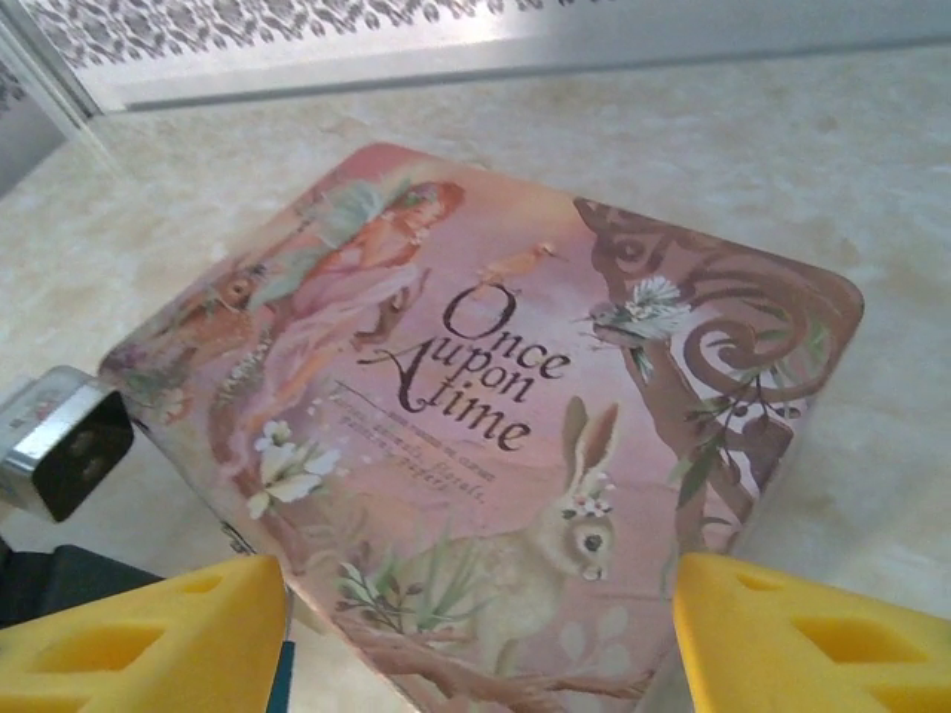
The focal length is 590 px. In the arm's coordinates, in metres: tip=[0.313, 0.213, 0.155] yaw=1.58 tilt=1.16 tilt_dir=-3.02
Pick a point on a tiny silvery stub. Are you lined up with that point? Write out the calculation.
Tiny silvery stub: at (67, 431)
Spot straight below the gripper: (541, 669)
Error right in the picture ≈ -0.150 m
Error up in the picture ≈ 0.075 m
Picture right, in the arm's axes = (cos(yaw), sin(yaw)) = (cos(1.58), sin(1.58)) = (-0.009, 1.000)
Picture up, in the arm's axes = (-sin(yaw), cos(yaw)) = (-1.000, -0.009)
Move = error right · picture right + error up · picture up = -0.150 · (-0.009, 1.000) + 0.075 · (-1.000, -0.009) = (-0.074, -0.151) m
Goal = tip + move = (0.313, 0.213) + (-0.074, -0.151) = (0.239, 0.062) m
Distance to move = √((-0.074)² + (-0.151)²) = 0.168 m
Lined up (within 0.02 m)? 0.168 ≥ 0.02, so no
